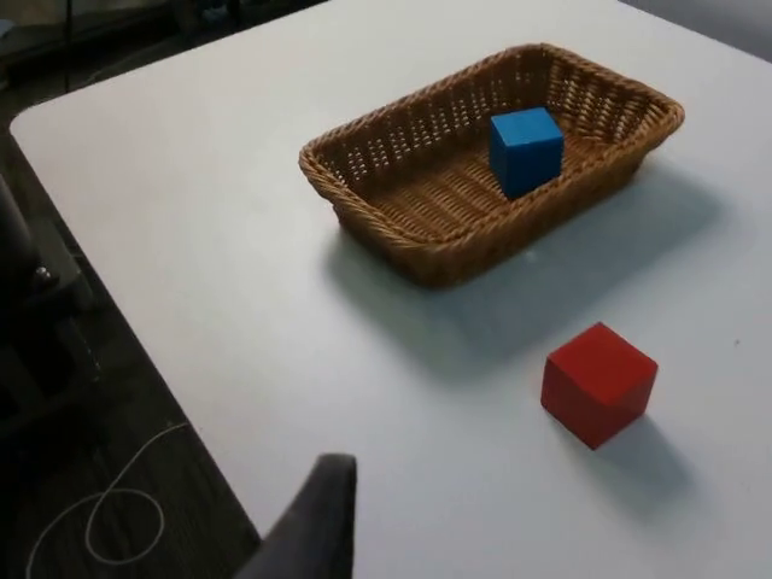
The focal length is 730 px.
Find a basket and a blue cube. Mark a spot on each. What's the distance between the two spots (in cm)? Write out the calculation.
Basket: at (408, 183), depth ≈ 67.4 cm
Blue cube: at (526, 139), depth ≈ 61.2 cm
Offset across the image ≈ 9.9 cm
Depth offset = 67.4 - 61.2 = 6.2 cm
Total distance = √(offset across the image² + depth offset²) = √(9.9² + 6.2²) = 11.7 cm
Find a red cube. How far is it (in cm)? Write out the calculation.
Pixel: (598, 376)
Opposite edges: (558, 349), (636, 418)
Size in pixels = √((636 - 558)² + (418 - 349)²) = 104 px
True size ≈ 6.8 cm
Distance = focal length × true size / size in pixels = 730 × 6.8 / 104 = 47.7 cm
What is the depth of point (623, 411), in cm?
45.5
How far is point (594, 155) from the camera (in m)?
0.683
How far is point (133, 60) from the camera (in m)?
2.751
